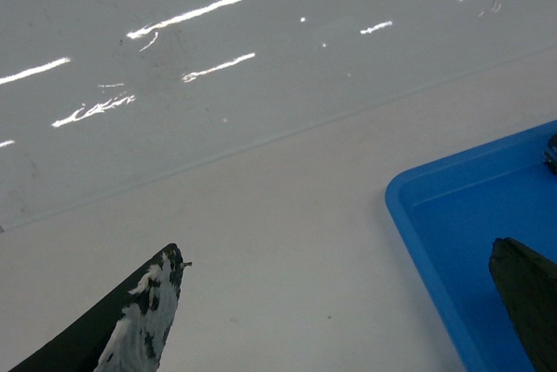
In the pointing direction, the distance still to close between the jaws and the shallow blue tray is 235 millimetres.
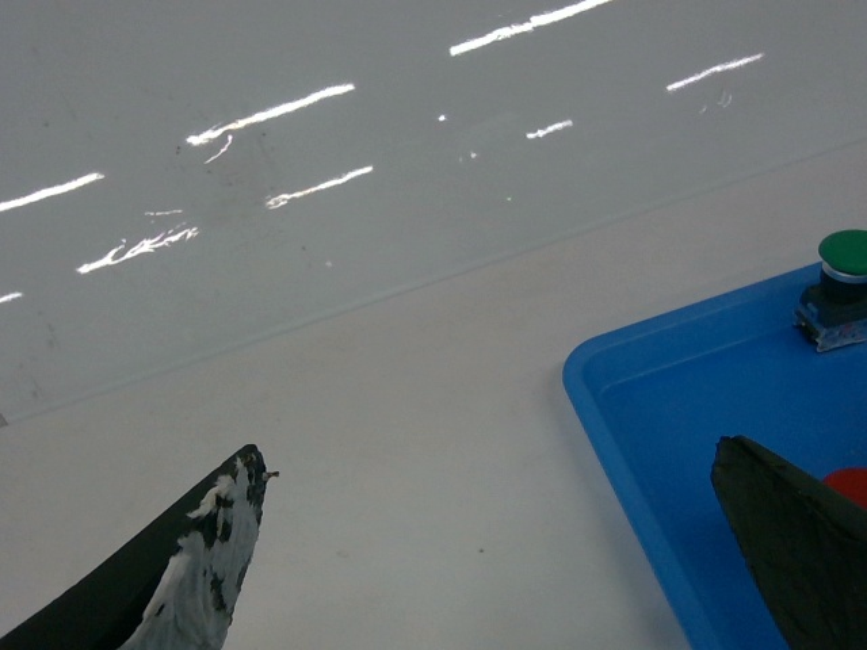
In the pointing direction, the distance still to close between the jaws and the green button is 226 millimetres.
